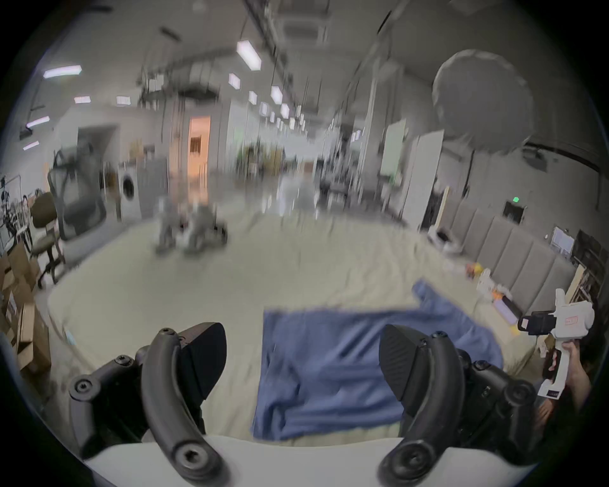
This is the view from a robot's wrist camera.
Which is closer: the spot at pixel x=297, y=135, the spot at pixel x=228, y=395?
The spot at pixel x=228, y=395 sits closer.
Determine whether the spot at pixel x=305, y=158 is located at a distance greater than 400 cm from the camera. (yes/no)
yes
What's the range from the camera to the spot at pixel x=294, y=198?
Around 402 cm.
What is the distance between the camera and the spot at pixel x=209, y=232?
Depth: 65 cm.
